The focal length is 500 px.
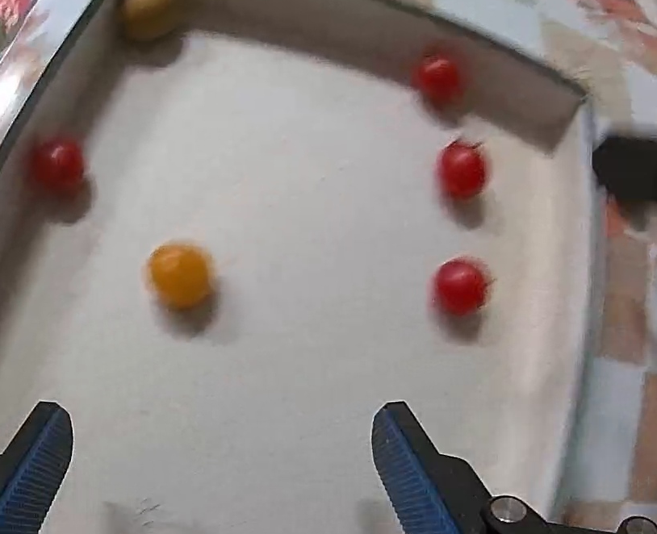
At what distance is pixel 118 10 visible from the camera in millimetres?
173

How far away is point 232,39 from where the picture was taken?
19.8 cm

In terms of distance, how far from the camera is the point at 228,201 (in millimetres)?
175

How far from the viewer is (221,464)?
5.80 inches

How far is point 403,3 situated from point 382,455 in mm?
168

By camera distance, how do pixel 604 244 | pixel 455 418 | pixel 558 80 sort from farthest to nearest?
pixel 604 244 → pixel 558 80 → pixel 455 418

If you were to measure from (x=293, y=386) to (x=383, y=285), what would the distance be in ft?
0.158

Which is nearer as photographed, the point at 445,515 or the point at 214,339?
the point at 445,515

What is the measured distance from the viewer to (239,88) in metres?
0.191

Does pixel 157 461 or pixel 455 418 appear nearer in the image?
pixel 157 461

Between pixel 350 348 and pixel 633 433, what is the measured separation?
14.9 centimetres

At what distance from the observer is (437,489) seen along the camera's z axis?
0.084 meters

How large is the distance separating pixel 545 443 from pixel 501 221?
89 millimetres

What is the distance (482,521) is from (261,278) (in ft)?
0.369

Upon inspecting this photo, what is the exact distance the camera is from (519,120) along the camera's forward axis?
0.710ft

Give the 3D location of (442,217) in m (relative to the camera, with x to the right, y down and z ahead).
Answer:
(0.045, -0.019, 0.191)

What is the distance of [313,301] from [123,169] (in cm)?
8.5

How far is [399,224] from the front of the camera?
18.6cm

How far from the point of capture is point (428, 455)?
9.6 cm

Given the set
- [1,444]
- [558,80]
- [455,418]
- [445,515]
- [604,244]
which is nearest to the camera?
[445,515]

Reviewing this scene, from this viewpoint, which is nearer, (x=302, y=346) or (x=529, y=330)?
(x=302, y=346)

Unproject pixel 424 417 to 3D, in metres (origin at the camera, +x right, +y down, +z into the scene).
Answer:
(0.035, 0.051, 0.166)

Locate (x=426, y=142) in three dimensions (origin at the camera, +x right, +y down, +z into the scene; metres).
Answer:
(0.042, -0.051, 0.201)
